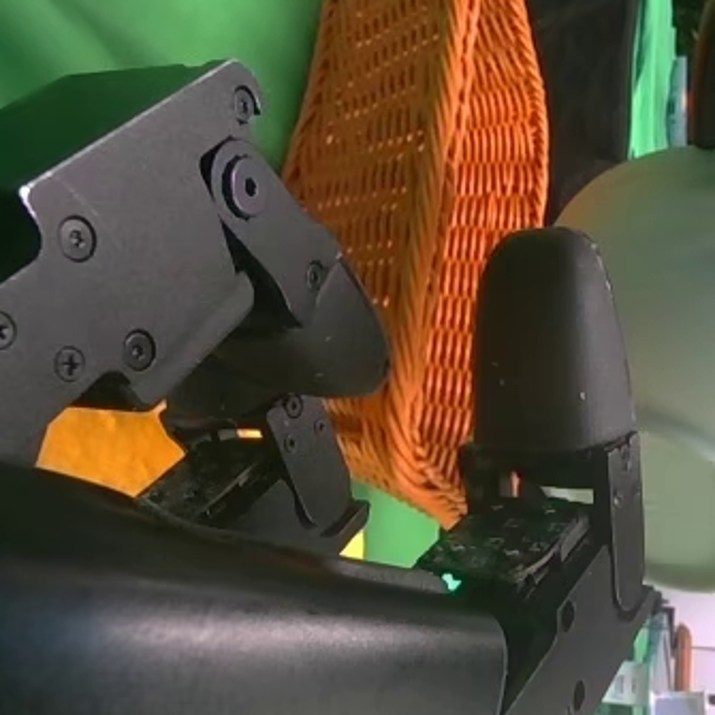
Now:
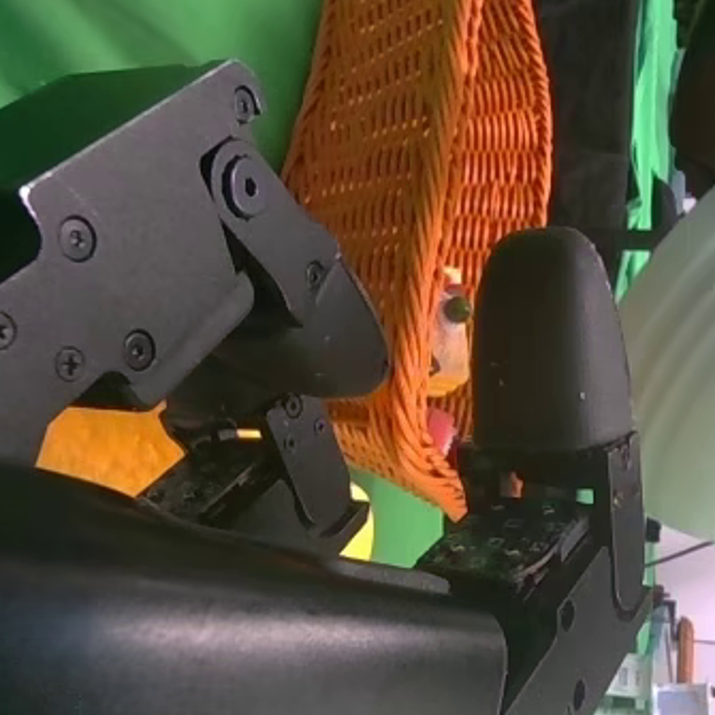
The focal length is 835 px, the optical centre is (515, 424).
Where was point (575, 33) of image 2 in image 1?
[573, 42]
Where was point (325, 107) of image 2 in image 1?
[321, 121]
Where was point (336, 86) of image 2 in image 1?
[332, 100]
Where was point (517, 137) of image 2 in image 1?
[513, 149]
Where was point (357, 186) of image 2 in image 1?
[352, 200]
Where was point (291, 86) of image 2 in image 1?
[287, 100]
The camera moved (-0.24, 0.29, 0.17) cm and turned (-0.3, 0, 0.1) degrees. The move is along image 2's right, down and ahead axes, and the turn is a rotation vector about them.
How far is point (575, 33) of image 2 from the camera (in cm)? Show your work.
Same point in image 1: (573, 42)
Lens distortion: small
With the camera's turn undone = (573, 42) rotated by (0.3, 0, -0.1) degrees = (572, 37)
Disparity in y = 37 - 33 = 4 px, too small to triangulate
Estimated depth ≈ 99.9 cm
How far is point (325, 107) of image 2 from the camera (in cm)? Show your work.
Same point in image 1: (321, 121)
Lens distortion: small
With the camera's turn undone = (321, 121) rotated by (0.3, 0, -0.1) degrees = (320, 116)
Disparity in y = 116 - 107 = 9 px, too small to triangulate
Estimated depth ≈ 34.2 cm
